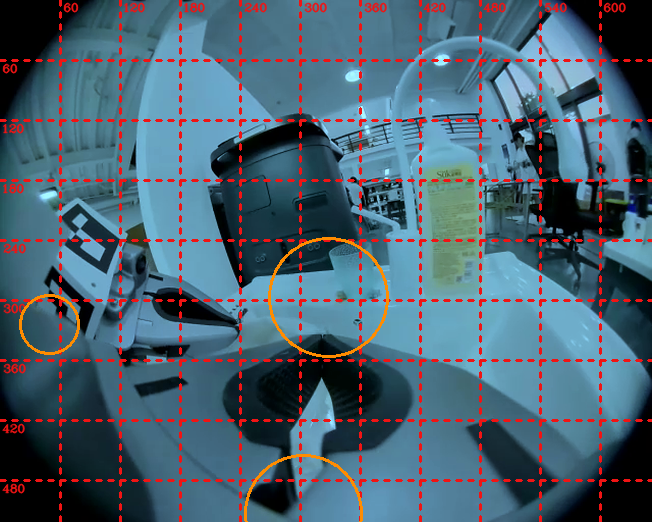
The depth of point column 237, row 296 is 39.7 centimetres.
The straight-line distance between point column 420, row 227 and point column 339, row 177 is 46.3 centimetres.
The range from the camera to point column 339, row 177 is 56.8 centimetres.
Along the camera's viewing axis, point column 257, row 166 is 50.7 centimetres out.
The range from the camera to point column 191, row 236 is 44.6 centimetres.
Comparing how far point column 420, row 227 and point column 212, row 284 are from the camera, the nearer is point column 420, row 227.
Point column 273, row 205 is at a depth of 54.3 centimetres.
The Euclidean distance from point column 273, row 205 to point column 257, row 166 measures 16.8 centimetres.
